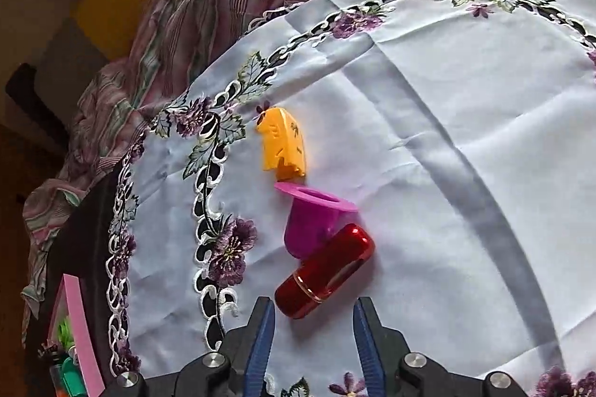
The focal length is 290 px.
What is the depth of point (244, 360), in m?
0.079
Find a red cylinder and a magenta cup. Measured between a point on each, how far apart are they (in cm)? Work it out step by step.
Red cylinder: at (324, 270), depth ≈ 17.6 cm
Magenta cup: at (313, 223), depth ≈ 18.6 cm
Difference in the image plane ≈ 3.0 cm
Depth difference = 18.6 − 17.6 = 1.0 cm
Total distance = √(difference in the image plane² + depth difference²) = √(3.0² + 1.0²) = 3.2 cm
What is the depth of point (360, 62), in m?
0.250
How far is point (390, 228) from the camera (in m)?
0.189
